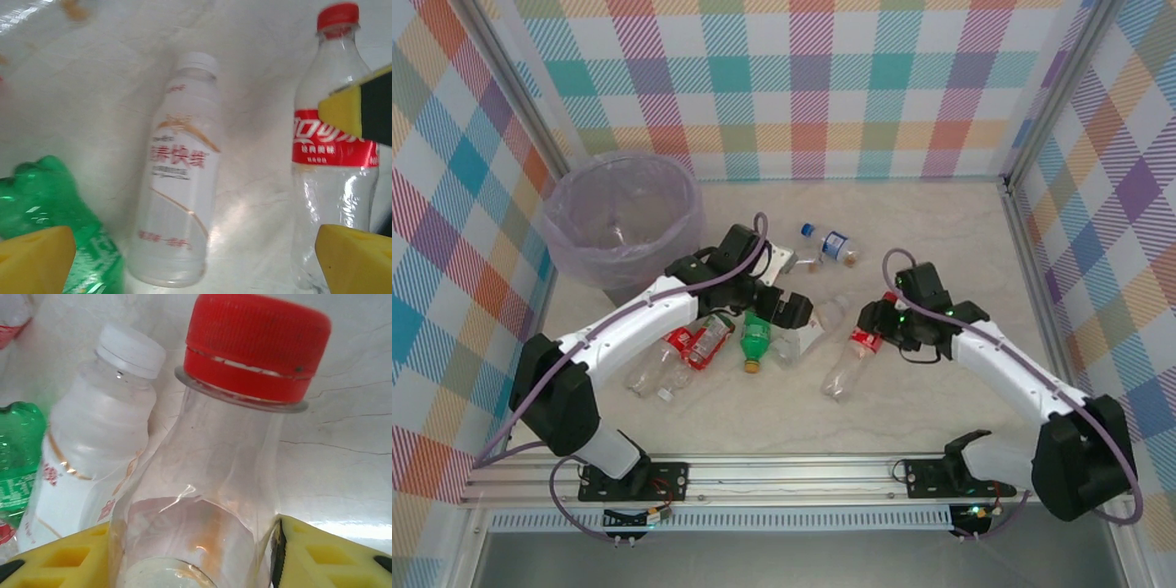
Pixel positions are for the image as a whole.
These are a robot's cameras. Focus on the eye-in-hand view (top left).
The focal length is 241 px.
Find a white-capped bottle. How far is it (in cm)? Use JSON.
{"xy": [180, 177], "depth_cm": 19.1}
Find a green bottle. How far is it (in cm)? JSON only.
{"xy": [55, 208], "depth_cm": 17.0}
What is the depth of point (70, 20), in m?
0.23
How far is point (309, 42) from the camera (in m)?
0.34
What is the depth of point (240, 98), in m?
0.29
